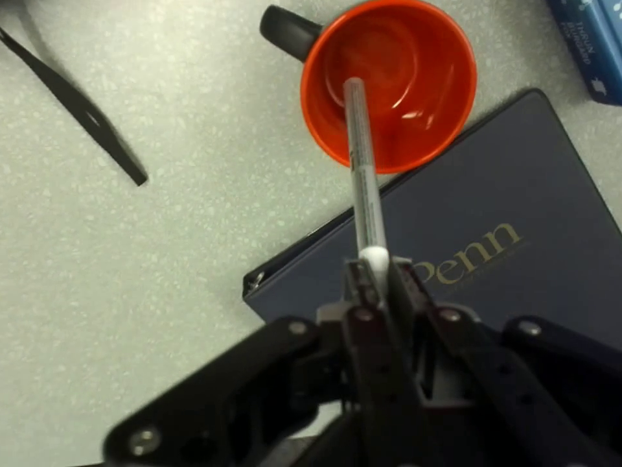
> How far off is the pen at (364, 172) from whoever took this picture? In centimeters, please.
Around 19.4 cm.
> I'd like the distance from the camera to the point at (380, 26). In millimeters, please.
Looks like 280 mm.
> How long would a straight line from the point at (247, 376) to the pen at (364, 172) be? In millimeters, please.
About 114 mm, straight-line.
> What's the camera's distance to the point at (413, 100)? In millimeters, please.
The camera is 292 mm from the point at (413, 100).
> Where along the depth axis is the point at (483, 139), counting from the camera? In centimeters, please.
Around 33.2 cm.
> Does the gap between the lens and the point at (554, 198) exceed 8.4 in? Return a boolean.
true
